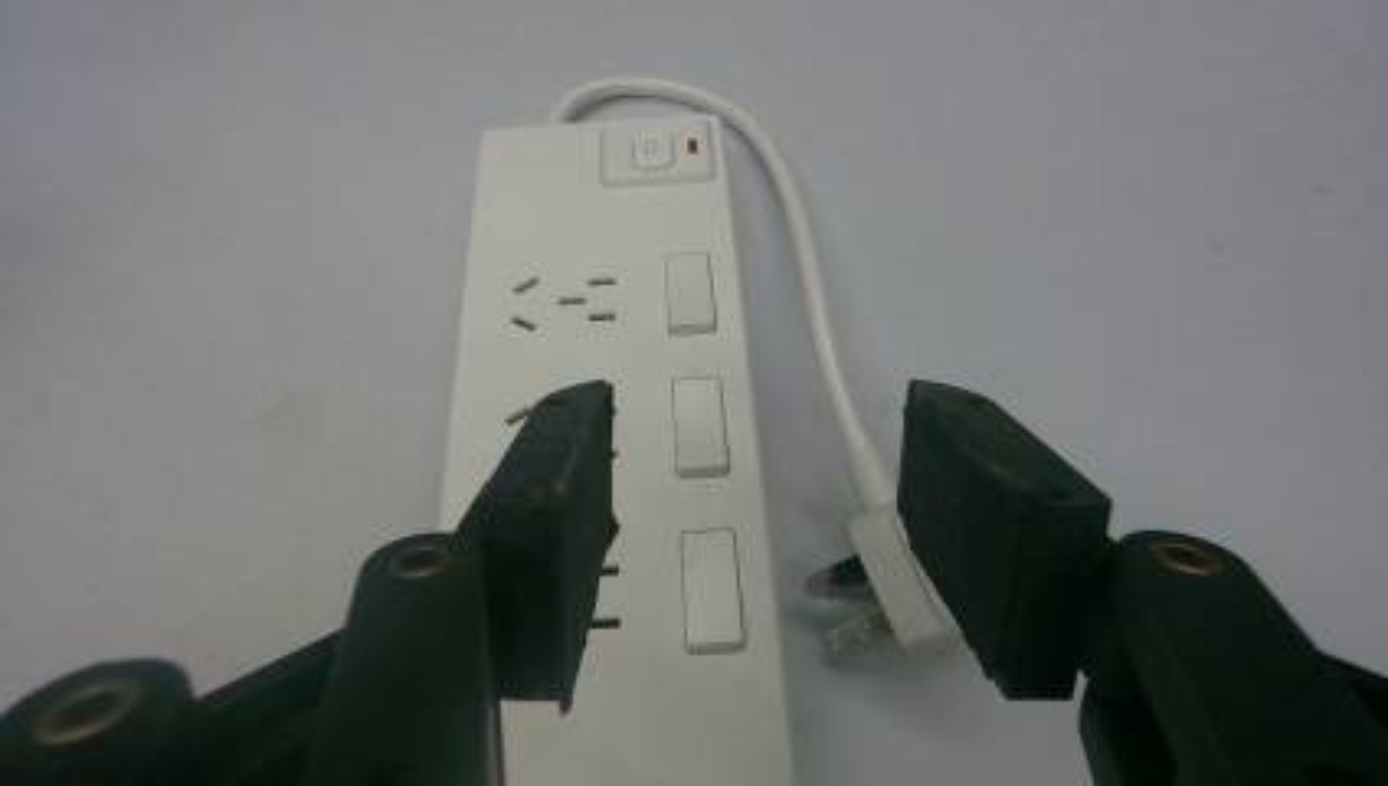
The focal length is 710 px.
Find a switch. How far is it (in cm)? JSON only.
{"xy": [715, 633], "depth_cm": 16.7}
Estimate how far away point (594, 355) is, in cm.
20.4
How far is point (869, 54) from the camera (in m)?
0.293
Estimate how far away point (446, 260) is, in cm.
25.1
